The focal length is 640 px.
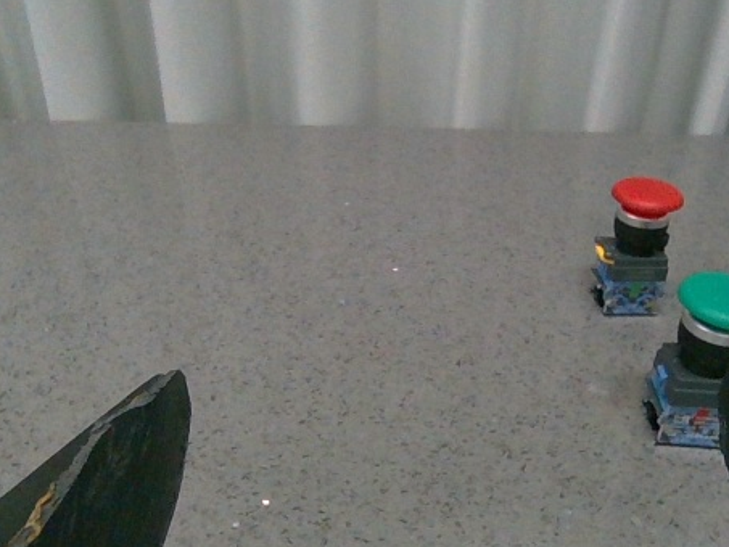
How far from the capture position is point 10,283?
1.361 ft

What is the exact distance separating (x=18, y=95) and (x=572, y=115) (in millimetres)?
610

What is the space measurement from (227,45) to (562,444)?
0.538 meters

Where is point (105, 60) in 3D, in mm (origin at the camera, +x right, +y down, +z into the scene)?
(-274, -226, 678)

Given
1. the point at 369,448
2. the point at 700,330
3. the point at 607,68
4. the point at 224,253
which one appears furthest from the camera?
the point at 607,68

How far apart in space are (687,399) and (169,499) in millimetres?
250

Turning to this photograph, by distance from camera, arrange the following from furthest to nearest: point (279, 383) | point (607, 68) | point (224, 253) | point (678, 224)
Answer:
point (607, 68) > point (678, 224) > point (224, 253) > point (279, 383)

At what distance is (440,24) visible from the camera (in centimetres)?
63.0

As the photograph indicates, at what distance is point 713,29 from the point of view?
2.020 feet

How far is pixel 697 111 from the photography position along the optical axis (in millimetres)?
654

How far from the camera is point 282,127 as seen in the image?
2.199 ft

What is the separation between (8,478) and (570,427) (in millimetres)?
252

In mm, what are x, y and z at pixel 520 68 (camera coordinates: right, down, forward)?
(161, -212, 651)

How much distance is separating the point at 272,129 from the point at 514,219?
297 mm

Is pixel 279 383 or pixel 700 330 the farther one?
pixel 279 383

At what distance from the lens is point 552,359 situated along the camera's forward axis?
1.132 ft

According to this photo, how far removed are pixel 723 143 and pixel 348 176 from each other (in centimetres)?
38.6

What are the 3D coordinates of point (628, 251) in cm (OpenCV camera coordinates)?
(15.0, -1.2, 36.0)

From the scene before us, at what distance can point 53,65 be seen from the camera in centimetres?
65.6

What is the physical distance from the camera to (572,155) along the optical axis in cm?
60.0

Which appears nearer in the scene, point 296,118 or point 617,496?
point 617,496

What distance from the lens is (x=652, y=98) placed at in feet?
2.176

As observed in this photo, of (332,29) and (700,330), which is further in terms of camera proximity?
(332,29)
